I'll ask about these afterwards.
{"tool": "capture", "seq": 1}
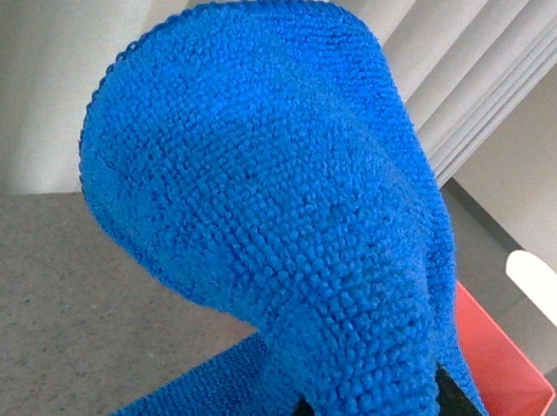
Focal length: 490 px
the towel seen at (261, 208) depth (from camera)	3.4 in
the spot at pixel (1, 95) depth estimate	17.3 in
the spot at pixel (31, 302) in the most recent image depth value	16.2 in
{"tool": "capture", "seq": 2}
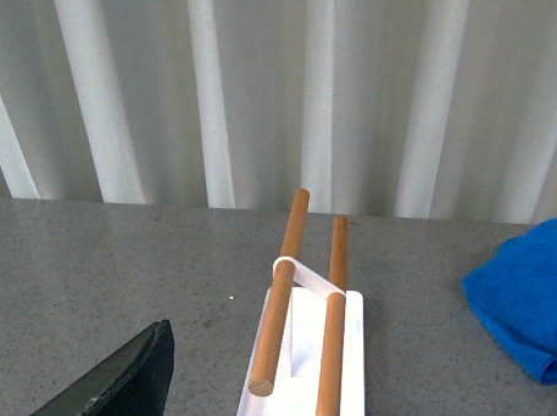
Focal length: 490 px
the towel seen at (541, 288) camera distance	18.4 in
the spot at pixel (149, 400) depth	3.5 in
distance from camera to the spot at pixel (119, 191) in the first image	4.1 in
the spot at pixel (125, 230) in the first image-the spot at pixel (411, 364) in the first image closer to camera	the spot at pixel (411, 364) in the first image
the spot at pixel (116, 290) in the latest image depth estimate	22.2 in
